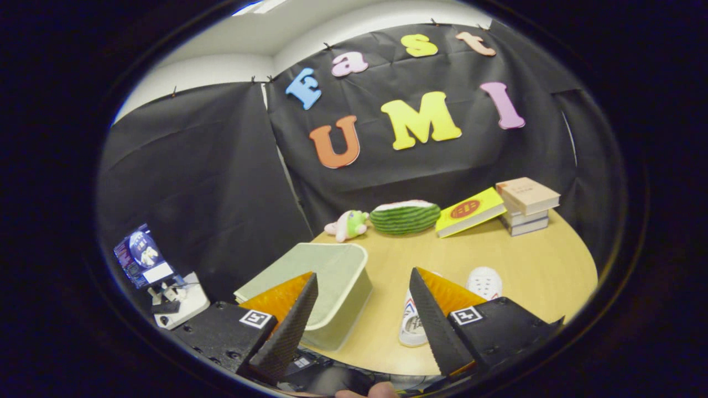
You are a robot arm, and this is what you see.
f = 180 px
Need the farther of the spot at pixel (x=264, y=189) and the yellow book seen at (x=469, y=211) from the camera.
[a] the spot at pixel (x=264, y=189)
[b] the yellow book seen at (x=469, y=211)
[a]
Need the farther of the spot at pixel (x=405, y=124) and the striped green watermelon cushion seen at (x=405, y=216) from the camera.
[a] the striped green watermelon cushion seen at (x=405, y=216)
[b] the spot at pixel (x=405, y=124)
[b]
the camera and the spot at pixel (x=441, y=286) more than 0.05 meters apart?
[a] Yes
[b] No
[a]
